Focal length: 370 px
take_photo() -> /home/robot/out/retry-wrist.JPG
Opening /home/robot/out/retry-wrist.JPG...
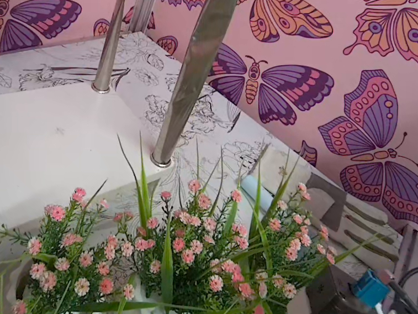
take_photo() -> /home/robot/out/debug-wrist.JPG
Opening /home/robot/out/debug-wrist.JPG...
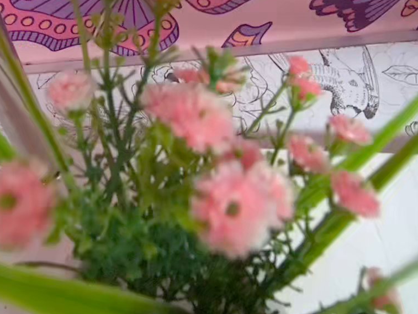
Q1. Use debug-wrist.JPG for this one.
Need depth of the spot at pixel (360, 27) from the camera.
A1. 0.457 m

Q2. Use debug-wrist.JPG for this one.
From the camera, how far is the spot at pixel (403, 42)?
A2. 0.446 m

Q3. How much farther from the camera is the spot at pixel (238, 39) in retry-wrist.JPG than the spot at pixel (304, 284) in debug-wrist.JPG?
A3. 0.589 m

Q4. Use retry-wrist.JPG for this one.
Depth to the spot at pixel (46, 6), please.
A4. 0.674 m

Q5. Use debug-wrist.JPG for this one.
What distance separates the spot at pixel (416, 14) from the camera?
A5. 0.457 m

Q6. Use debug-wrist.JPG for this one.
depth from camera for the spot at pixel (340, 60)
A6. 0.420 m

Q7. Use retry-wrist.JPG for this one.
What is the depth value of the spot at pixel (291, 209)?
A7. 0.396 m

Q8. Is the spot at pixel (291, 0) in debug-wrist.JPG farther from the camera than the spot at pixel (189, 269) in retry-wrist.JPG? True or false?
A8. true

